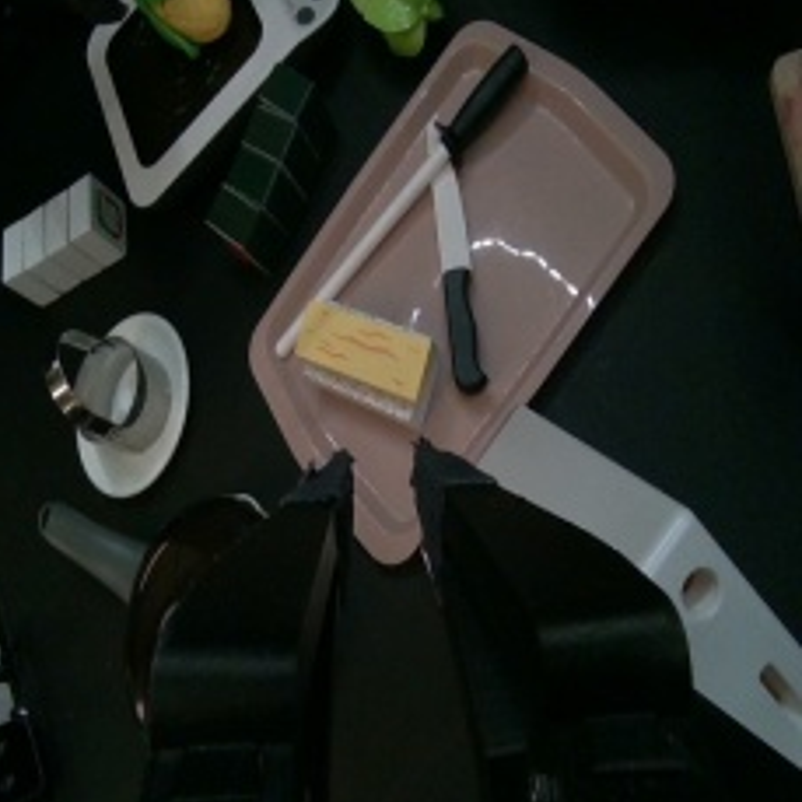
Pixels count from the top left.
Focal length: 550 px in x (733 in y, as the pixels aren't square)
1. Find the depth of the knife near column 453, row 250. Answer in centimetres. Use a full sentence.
The knife near column 453, row 250 has a depth from the camera of 31.8 cm.
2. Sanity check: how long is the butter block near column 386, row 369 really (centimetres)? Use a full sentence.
The overall length of the butter block near column 386, row 369 works out to 8.1 cm.
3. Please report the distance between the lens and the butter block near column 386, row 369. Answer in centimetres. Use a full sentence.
The estimated depth of the butter block near column 386, row 369 from the camera is 29.6 cm.
